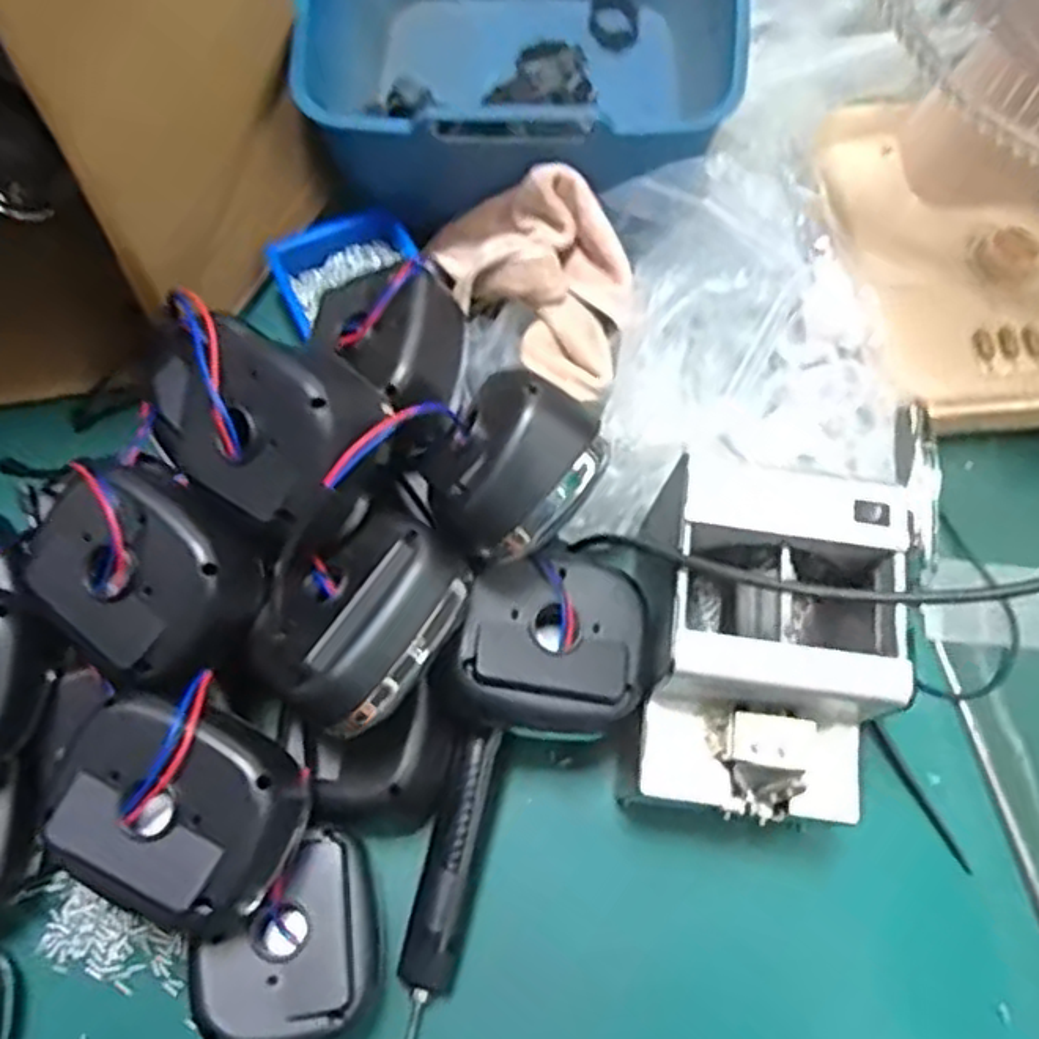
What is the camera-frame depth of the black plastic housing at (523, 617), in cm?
51.2
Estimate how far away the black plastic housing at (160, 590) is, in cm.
47.4
